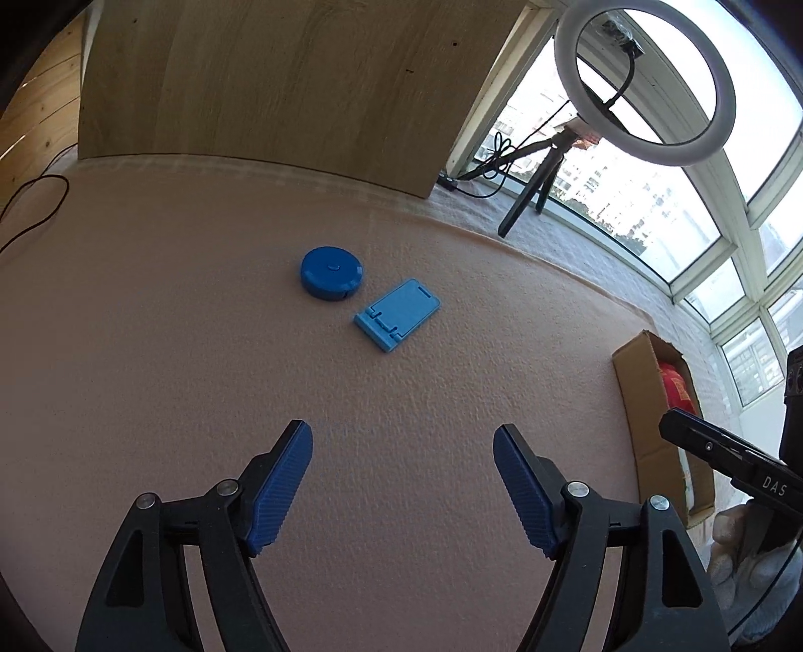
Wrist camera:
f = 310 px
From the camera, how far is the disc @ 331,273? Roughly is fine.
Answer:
About 9 inches.
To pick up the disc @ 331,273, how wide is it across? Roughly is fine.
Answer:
About 2 inches.
